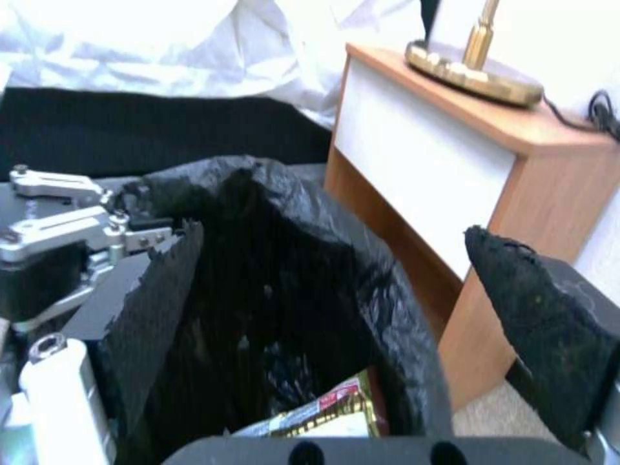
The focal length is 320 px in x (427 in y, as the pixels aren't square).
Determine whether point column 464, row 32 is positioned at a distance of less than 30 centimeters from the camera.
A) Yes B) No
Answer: B
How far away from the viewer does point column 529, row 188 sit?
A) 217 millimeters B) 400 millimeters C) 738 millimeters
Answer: B
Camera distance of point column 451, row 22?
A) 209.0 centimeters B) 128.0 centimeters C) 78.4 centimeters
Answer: C
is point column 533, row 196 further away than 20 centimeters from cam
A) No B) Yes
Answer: B
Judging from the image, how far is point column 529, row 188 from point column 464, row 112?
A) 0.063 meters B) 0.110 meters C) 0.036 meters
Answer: B
